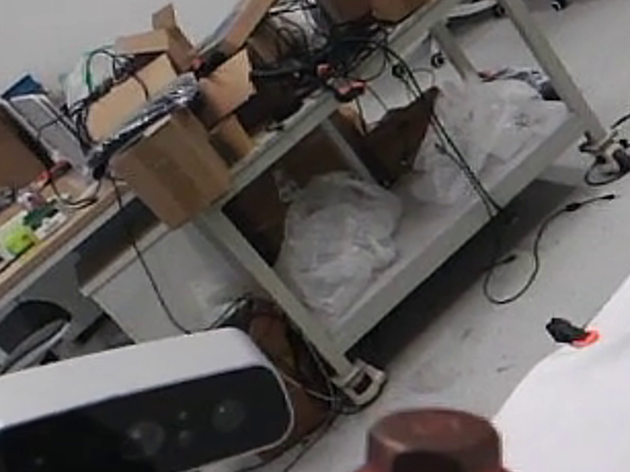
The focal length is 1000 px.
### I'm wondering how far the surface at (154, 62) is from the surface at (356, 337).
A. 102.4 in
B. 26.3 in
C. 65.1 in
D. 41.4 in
D. 41.4 in

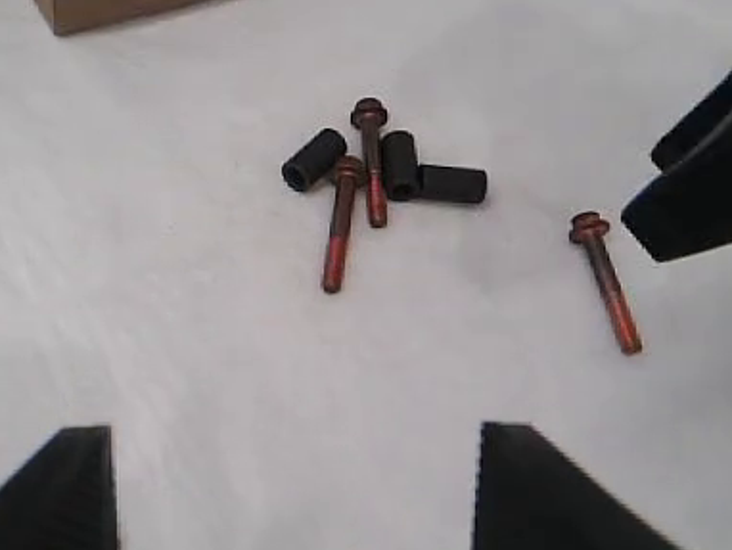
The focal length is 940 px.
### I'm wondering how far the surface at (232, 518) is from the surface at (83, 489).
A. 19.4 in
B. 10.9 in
B. 10.9 in

